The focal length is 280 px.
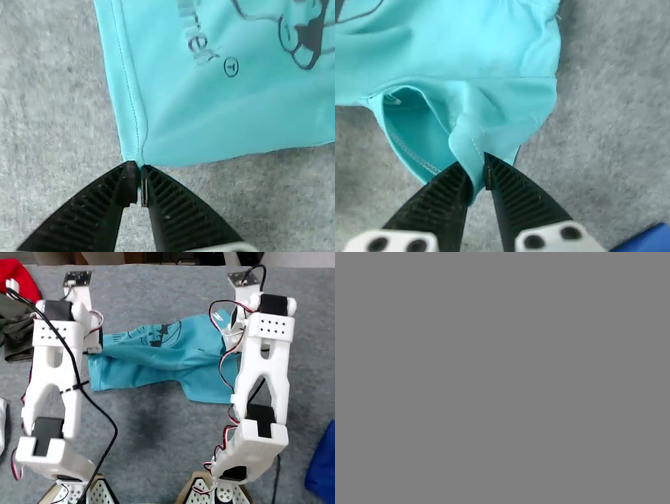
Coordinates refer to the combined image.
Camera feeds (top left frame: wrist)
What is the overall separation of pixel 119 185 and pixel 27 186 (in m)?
0.165

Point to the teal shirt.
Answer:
(225, 101)

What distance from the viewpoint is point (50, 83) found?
0.221 metres

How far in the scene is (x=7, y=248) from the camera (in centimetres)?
25.2

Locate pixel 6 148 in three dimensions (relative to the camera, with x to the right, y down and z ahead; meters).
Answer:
(-0.135, 0.019, 0.231)

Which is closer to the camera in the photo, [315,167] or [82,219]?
[82,219]

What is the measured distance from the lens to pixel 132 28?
200mm

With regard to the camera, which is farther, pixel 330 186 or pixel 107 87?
pixel 330 186

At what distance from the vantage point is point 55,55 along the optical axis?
0.217 meters

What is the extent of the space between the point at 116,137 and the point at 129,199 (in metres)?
0.119

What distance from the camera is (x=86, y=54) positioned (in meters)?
0.218

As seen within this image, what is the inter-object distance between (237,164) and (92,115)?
0.427 ft

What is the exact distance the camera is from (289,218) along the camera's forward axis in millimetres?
265

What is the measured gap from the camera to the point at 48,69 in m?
0.218

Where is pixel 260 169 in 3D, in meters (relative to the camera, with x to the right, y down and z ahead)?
(0.080, 0.037, 0.252)

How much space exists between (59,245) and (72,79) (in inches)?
6.47

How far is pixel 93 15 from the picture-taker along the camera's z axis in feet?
0.698

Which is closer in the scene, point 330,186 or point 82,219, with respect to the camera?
point 82,219
